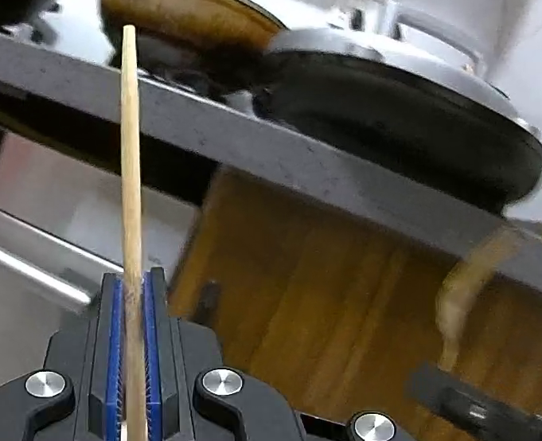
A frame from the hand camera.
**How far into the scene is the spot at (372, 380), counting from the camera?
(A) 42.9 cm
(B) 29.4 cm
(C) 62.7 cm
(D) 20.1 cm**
A

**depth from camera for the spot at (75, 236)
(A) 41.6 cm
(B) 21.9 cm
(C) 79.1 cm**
A

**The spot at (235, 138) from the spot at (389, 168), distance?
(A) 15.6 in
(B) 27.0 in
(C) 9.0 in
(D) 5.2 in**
D

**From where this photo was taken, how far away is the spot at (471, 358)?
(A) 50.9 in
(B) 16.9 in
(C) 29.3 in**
B

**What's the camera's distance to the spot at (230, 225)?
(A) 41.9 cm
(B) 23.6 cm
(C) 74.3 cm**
A

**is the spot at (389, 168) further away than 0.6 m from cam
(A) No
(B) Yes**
A

